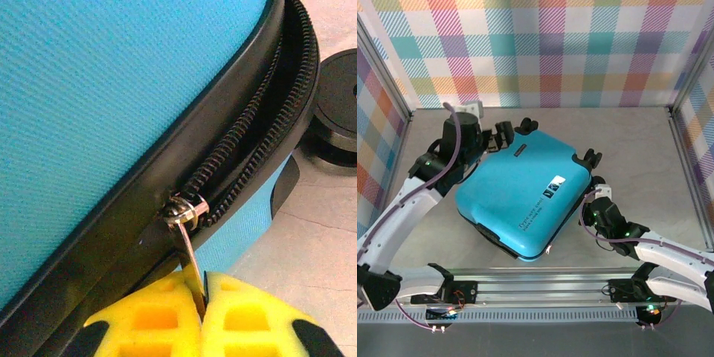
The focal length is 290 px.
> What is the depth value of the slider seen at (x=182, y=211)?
Depth: 7.5 centimeters.
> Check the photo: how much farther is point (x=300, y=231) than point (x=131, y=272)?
Looks like 8.0 centimeters.
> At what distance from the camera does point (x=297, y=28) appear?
Close to 8.6 centimeters.
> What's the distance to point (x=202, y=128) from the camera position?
Looks like 7.4 centimeters.
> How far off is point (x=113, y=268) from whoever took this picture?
Point (x=113, y=268) sits about 7.8 centimeters away.
